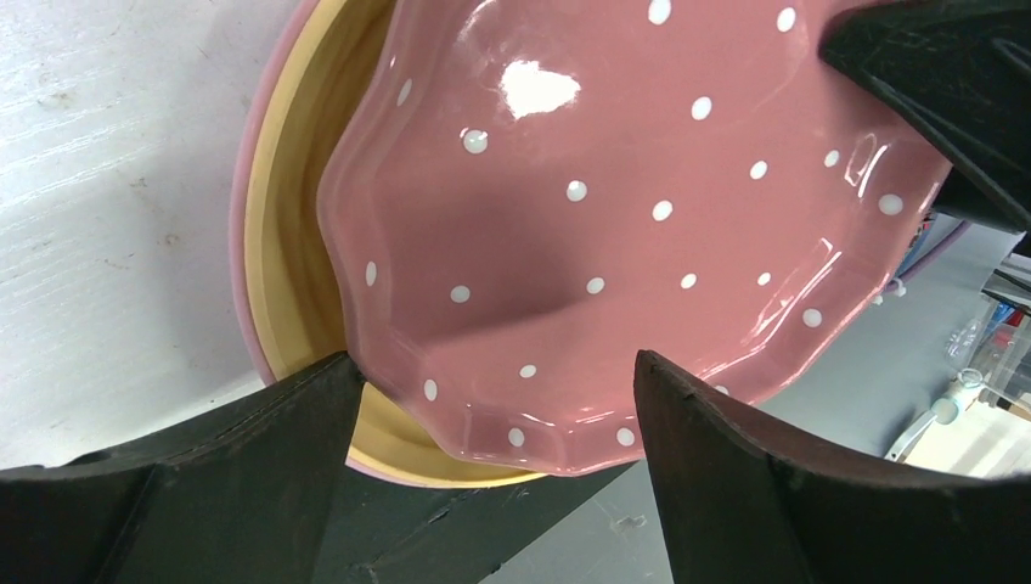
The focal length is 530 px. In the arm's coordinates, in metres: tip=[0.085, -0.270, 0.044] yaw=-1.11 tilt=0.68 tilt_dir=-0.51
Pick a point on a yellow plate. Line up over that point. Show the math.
Yellow plate: at (334, 55)
Spot straight below the gripper: (464, 328)
Gap right in the image: about -0.026 m
Gap up in the image: about 0.079 m
Image right, in the arm's axes = (cos(yaw), sin(yaw)) = (cos(-1.11), sin(-1.11)) = (0.445, -0.896)
Image up, in the arm's axes = (-sin(yaw), cos(yaw)) = (0.896, 0.445)
Move = gap right * image right + gap up * image up = -0.026 * (0.445, -0.896) + 0.079 * (0.896, 0.445) = (0.059, 0.058) m
New position = tip + move = (0.085, -0.270) + (0.059, 0.058) = (0.144, -0.212) m
Length of the move = sqrt(0.059^2 + 0.058^2) = 0.083 m
Lined up already (within 0.02 m)? 0.083 >= 0.02, so no
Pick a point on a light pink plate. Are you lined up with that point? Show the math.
Light pink plate: at (620, 185)
Spot straight below the gripper: (464, 328)
Gap right in the image: about 0.047 m
Gap up in the image: about 0.041 m
Image right, in the arm's axes = (cos(yaw), sin(yaw)) = (cos(-1.11), sin(-1.11)) = (0.445, -0.896)
Image up, in the arm's axes = (-sin(yaw), cos(yaw)) = (0.896, 0.445)
Move = gap right * image right + gap up * image up = 0.047 * (0.445, -0.896) + 0.041 * (0.896, 0.445) = (0.058, -0.024) m
New position = tip + move = (0.085, -0.270) + (0.058, -0.024) = (0.143, -0.294) m
Length of the move = sqrt(0.058^2 + (-0.024)^2) = 0.063 m
Lined up (within 0.02 m)? 0.063 >= 0.02, so no
